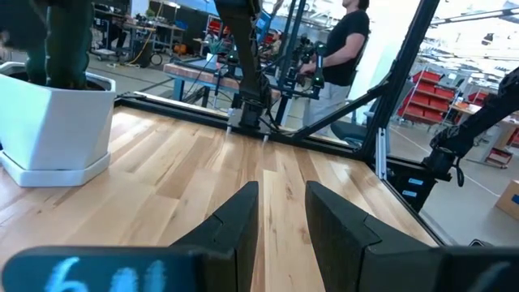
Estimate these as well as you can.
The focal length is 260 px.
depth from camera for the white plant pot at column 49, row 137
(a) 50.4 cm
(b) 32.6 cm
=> (b) 32.6 cm
